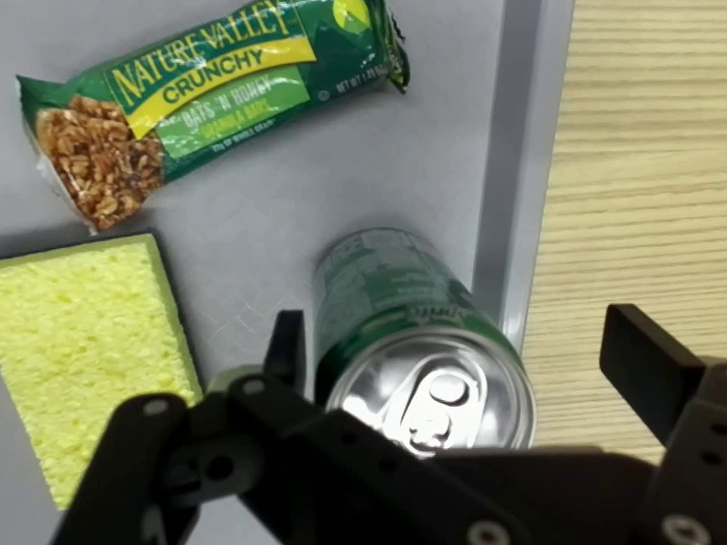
1. Is the green soda can seen at (x=403, y=310) or is the yellow sponge seen at (x=80, y=348) the farther one from the camera?
yellow sponge
2. Report the depth value at the table seen at (x=679, y=190). Use centimetres.
23.8
3. I need the actual distance from the yellow sponge seen at (x=80, y=348) to the point at (x=314, y=171), not the on-screen one. Use centimetres.
11.4
4. What distance is the point at (x=582, y=160) from the camera at (centimetres)?
22.9
5. Which one is closer to the lens, the point at (x=497, y=373) or the tray seen at (x=422, y=158), in this image?
point at (x=497, y=373)
6. If I drew a straight line from the tray seen at (x=422, y=158) to the table seen at (x=679, y=190), how long would it be (centimetres)?
11.3
